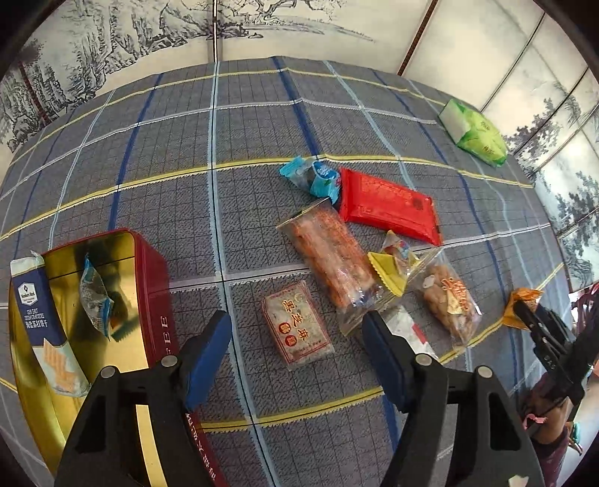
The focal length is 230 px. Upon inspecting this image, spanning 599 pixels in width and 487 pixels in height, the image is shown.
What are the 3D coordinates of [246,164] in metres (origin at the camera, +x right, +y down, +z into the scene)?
(-0.050, -0.087, 0.206)

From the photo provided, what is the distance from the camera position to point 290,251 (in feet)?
0.598

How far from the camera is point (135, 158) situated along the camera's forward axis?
192 millimetres

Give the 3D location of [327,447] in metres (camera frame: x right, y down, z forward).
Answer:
(0.023, 0.147, 0.130)

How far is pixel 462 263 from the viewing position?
0.208 meters

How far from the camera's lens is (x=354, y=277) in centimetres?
16.3

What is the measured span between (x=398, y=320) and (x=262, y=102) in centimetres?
28.8

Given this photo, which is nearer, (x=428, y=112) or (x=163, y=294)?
(x=163, y=294)

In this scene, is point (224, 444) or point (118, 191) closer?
point (224, 444)

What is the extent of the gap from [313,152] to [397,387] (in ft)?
0.724

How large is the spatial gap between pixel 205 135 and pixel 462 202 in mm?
326

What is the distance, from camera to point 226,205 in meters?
0.187

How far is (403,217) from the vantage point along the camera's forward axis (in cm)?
19.7

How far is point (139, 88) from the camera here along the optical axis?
0.243 meters

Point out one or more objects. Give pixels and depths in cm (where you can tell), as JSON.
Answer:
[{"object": "small clear candy bag", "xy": [96, 296]}, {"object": "long clear cracker bag", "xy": [333, 259]}, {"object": "blue cracker pack", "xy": [41, 318]}, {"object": "small red sesame snack pack", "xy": [298, 330], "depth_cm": 13.8}, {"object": "red flat pack", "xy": [389, 206], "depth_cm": 19.9}, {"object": "red toffee tin", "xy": [150, 277], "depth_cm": 12.2}]

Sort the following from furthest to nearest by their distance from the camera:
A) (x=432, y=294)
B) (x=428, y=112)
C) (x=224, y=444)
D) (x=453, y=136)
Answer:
(x=428, y=112)
(x=453, y=136)
(x=432, y=294)
(x=224, y=444)

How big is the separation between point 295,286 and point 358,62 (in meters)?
0.610

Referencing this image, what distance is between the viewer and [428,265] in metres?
0.186
